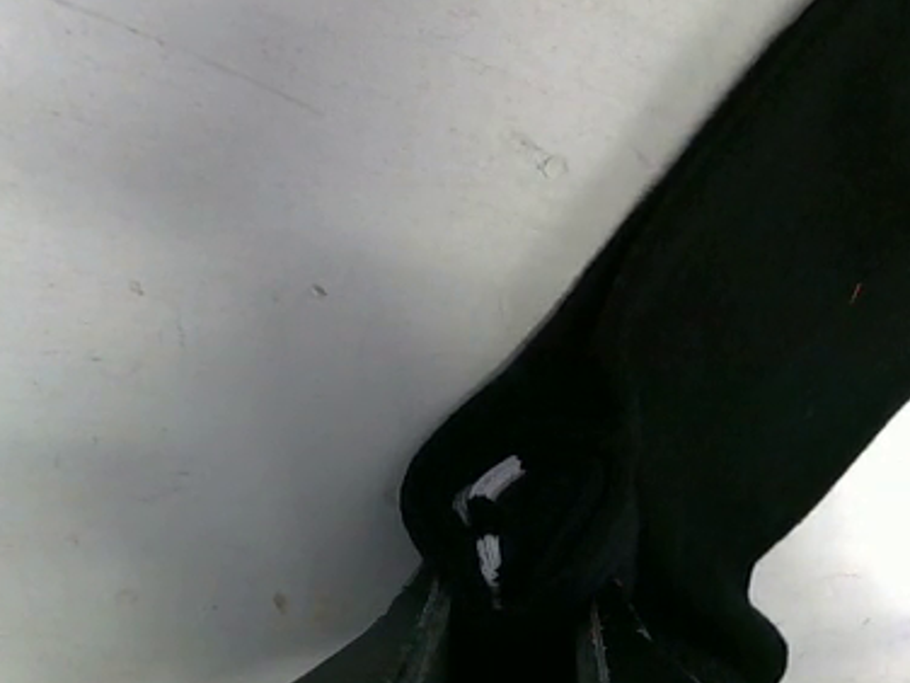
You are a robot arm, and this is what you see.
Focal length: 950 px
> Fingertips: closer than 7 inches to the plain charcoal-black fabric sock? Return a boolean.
true
